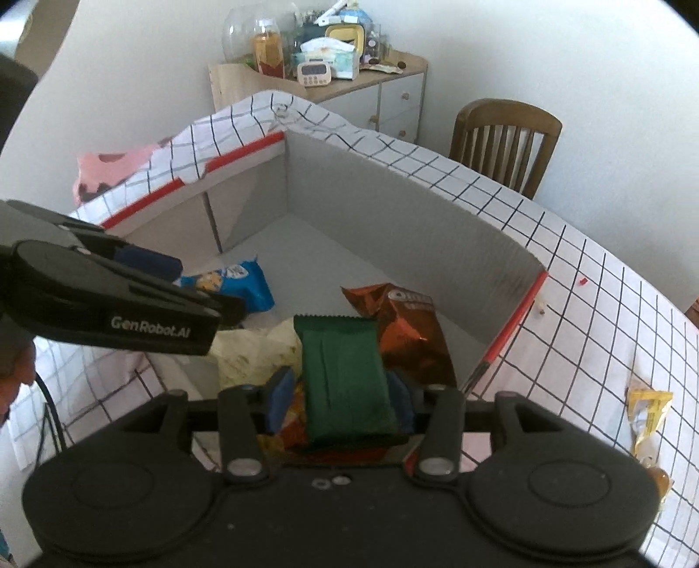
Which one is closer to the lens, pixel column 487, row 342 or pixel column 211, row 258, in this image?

Pixel column 487, row 342

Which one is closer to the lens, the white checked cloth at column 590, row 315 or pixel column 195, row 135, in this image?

The white checked cloth at column 590, row 315

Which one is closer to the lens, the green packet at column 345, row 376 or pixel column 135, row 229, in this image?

The green packet at column 345, row 376

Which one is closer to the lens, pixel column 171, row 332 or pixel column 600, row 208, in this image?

Pixel column 171, row 332

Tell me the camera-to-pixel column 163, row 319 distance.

~10.2 centimeters

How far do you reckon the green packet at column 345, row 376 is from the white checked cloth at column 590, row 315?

~31.1 centimeters

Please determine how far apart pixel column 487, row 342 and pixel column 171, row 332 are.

~24.7 centimeters

